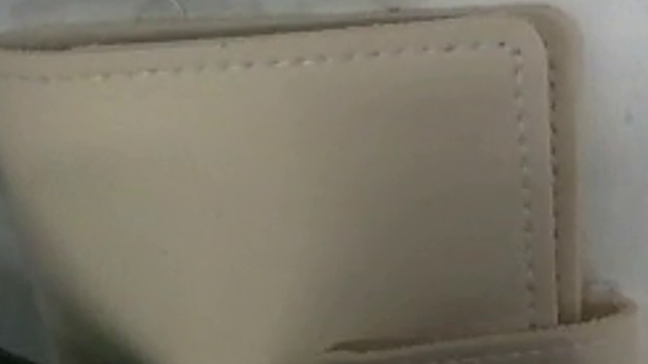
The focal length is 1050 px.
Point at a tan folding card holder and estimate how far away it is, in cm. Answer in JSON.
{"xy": [314, 205], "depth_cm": 13.8}
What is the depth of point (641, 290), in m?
0.149
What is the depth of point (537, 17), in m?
0.134
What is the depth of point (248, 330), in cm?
14.6
